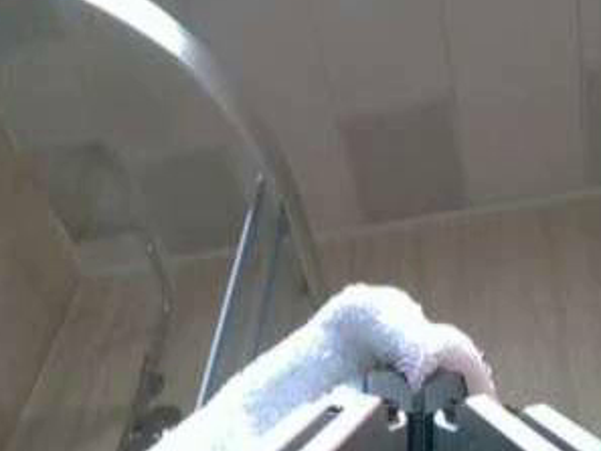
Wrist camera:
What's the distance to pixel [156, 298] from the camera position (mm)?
1977
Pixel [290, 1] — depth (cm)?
153.2
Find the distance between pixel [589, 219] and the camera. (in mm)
1592
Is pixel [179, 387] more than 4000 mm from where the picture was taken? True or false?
False
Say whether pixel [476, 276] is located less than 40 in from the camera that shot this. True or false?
False
